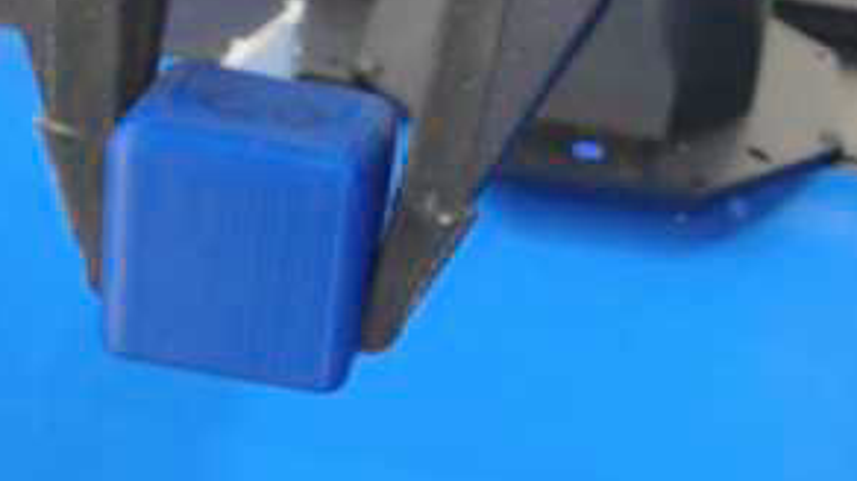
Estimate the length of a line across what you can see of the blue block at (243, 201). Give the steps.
Real size: about 4.4 cm
Edges: (215, 371), (265, 76)
Apparent size = sqrt((265 - 215)^2 + (371 - 76)^2) = 299 px
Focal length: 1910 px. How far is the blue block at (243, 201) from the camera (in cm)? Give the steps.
Distance from the camera = focal length * real size / apparent size = 1910 * 4.4 / 299 = 28.1 cm
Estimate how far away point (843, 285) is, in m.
0.722
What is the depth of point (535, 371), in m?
0.648
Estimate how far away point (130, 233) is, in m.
0.263
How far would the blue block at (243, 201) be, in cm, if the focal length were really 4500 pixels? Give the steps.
Distance from the camera = focal length * real size / apparent size = 4500 * 4.4 / 299 = 66.2 cm
